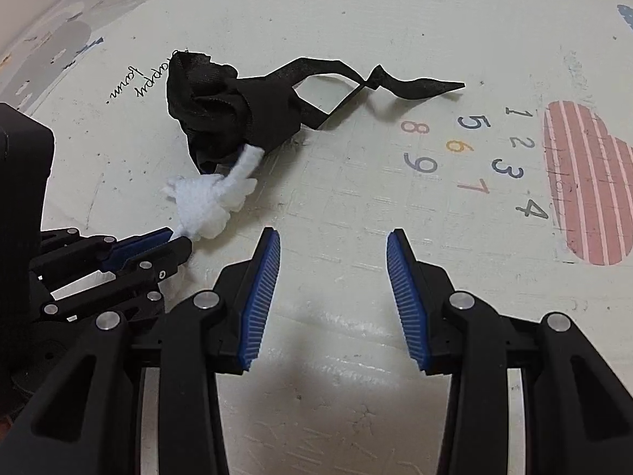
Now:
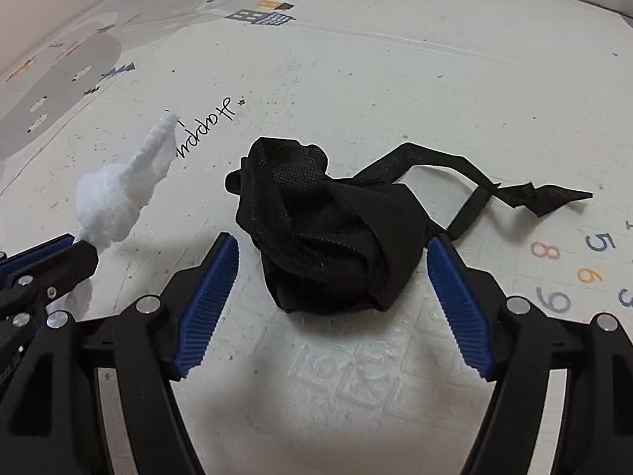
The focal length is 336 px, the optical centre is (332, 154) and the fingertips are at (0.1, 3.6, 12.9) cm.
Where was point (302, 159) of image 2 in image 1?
[205, 62]
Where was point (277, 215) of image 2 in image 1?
[187, 96]
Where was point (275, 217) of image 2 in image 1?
[185, 96]
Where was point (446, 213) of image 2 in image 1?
[330, 104]
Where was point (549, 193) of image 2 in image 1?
[422, 84]
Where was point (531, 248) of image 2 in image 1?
[401, 125]
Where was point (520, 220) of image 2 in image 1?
[394, 106]
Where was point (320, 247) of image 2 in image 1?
[209, 106]
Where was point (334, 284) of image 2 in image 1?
[219, 131]
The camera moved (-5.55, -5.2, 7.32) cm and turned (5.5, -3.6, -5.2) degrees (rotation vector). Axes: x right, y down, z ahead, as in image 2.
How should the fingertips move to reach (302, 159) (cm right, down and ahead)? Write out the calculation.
Same point in image 1: (205, 62)
Lens distortion: too large to triangulate
Estimated depth ≈ 15.1 cm
Right of the camera = (x - centre x) · depth / focal length = (302 - 332) · 15.1 / 336 = -1.3 cm
Down from the camera = (y - centre y) · depth / focal length = (159 - 154) · 15.1 / 336 = 0.2 cm
Offset = (right, down, depth) - fingertips = (-1.3, 0.2, 15.1) - (0.1, 3.6, 12.9) = (-1.4, -3.4, 2.2) cm
Is that point where the fingertips would close? no
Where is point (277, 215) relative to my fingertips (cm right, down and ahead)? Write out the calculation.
Same point in image 1: (187, 96)
Lens distortion: too large to triangulate
Estimated depth ≈ 12.3 cm
Right of the camera = (x - centre x) · depth / focal length = (277 - 332) · 12.3 / 336 = -2.0 cm
Down from the camera = (y - centre y) · depth / focal length = (215 - 154) · 12.3 / 336 = 2.2 cm
Offset = (right, down, depth) - fingertips = (-2.0, 2.2, 12.3) - (0.1, 3.6, 12.9) = (-2.1, -1.4, -0.6) cm
Is that point where the fingertips would close? maybe
